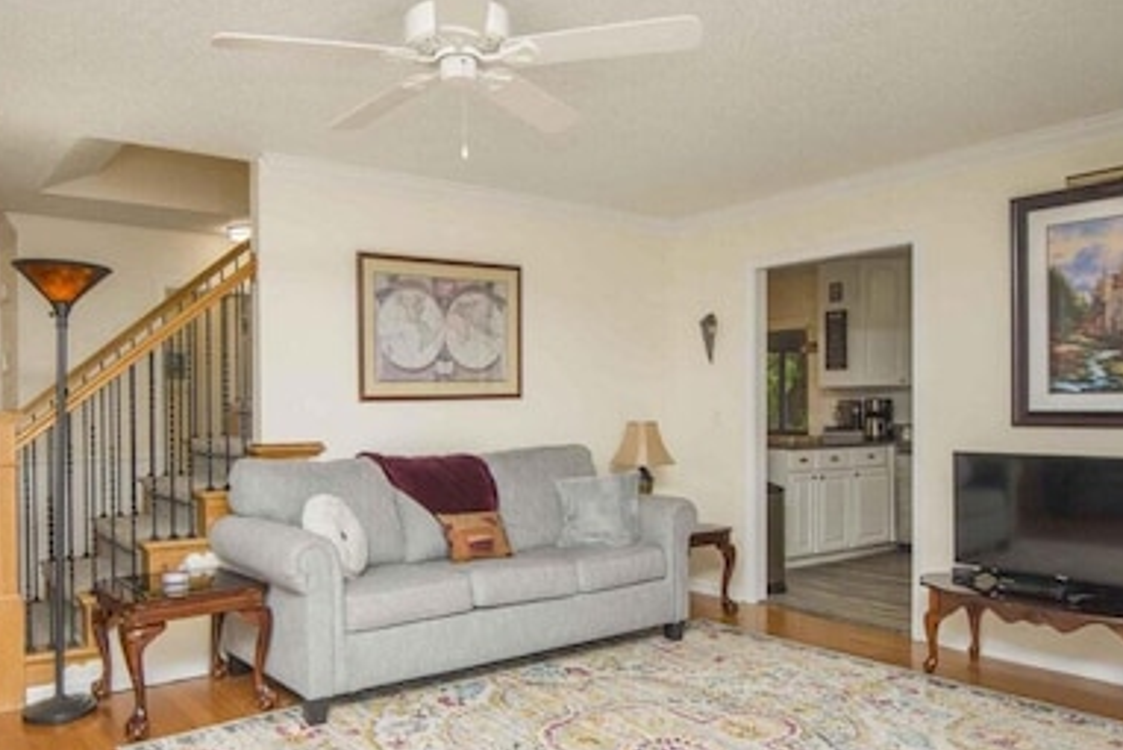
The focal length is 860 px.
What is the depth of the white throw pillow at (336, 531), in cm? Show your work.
Edges: (306, 500), (367, 566)
Physical size ≈ 37.9 cm
Size in the image = √((367 - 306)² + (566 - 500)²) = 90 px
Distance from the camera = focal length · physical size / size in the image = 860 · 37.9 / 90 = 362.2 cm
